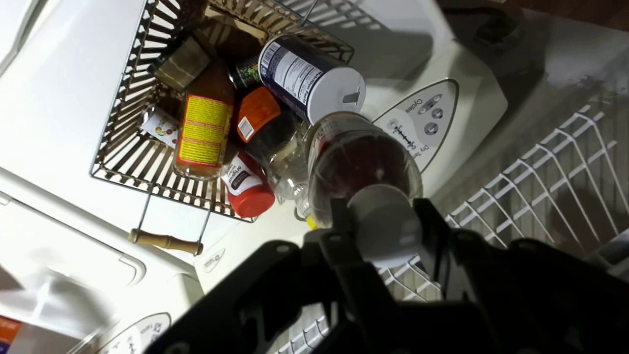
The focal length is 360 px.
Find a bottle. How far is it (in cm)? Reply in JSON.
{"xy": [193, 72], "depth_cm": 45.1}
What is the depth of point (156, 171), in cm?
54.2
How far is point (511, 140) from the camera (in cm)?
82.3
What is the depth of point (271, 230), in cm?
67.1
